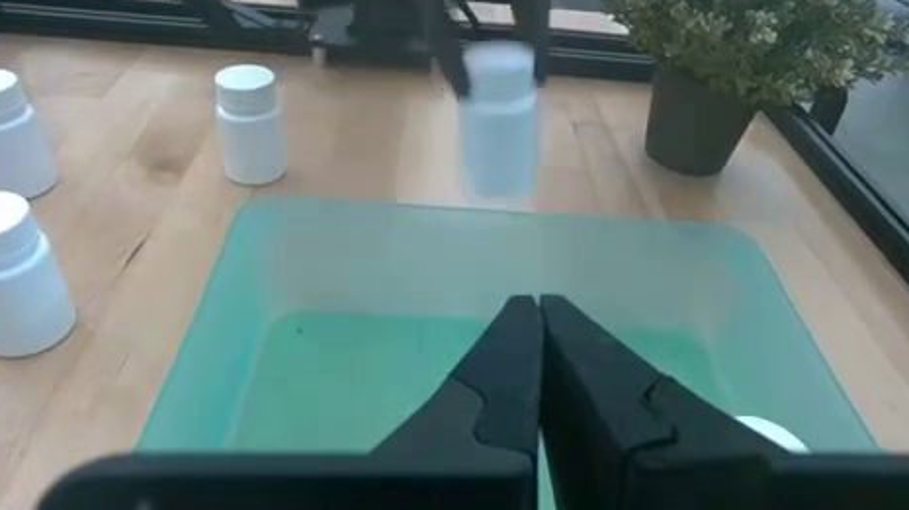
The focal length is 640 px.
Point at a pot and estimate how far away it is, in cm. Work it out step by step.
Pixel: (698, 118)
Edges: (649, 108), (733, 148)
Span in the image = sqrt((733 - 649)^2 + (148 - 108)^2) = 93 px
True span: about 6.9 cm
Depth = focal length * true span / span in the image = 640 * 6.9 / 93 = 47.5 cm
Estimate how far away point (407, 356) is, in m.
0.320
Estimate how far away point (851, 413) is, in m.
0.228
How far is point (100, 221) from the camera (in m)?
0.379
